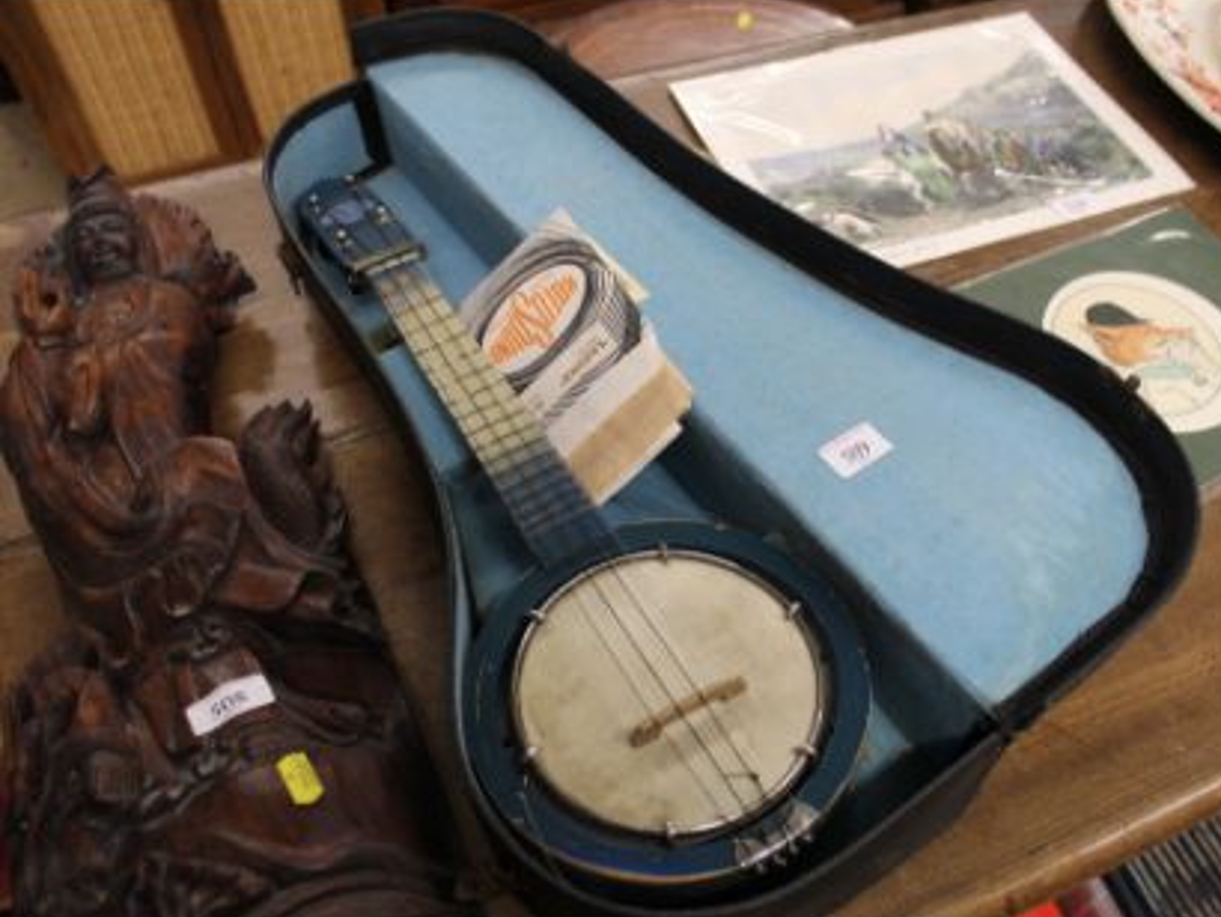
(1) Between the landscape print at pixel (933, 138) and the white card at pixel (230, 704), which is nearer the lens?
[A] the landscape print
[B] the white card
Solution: B
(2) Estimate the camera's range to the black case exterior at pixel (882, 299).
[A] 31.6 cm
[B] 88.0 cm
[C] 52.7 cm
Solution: B
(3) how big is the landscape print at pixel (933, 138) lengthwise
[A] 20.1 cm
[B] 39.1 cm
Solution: B
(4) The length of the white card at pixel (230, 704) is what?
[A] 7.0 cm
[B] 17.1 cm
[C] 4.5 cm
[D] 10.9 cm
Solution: C
